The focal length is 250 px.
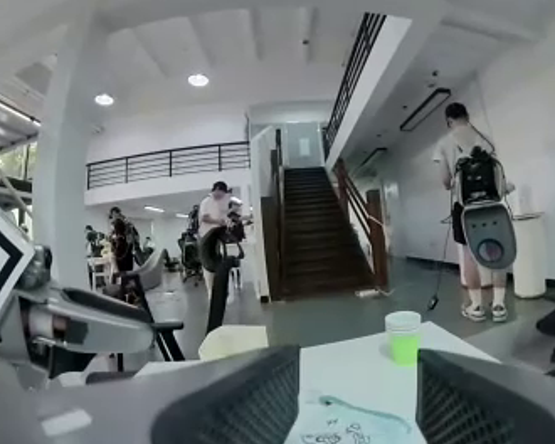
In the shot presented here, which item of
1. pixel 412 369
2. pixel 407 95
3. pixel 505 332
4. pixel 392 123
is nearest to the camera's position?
pixel 412 369

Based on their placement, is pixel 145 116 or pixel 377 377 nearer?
pixel 377 377

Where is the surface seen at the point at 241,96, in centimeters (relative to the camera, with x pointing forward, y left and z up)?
(730.7, 120.4, 366.1)

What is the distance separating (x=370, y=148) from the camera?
16.205ft

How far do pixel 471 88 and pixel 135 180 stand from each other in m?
7.846

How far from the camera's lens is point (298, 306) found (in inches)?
107.44

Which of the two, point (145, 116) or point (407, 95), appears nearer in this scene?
point (407, 95)

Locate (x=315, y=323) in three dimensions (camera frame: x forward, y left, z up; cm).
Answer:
(217.6, -30.7, -91.8)

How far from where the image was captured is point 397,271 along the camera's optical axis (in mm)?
3623

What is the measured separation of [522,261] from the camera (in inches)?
56.81

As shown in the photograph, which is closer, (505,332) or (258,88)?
(505,332)

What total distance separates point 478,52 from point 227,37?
605.4 centimetres

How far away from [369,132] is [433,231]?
6.805ft

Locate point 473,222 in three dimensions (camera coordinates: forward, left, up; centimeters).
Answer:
(121.9, -117.1, -0.2)

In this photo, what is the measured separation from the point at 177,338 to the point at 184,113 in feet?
22.592

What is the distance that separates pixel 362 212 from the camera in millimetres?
3698

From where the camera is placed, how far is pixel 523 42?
1.324m

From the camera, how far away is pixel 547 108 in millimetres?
1250

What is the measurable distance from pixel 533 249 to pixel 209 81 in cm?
846.1

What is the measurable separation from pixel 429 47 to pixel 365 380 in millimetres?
2885

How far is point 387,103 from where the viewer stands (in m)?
3.122

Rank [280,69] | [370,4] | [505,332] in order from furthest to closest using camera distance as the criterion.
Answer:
[280,69] > [370,4] > [505,332]

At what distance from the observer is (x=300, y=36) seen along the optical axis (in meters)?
5.794
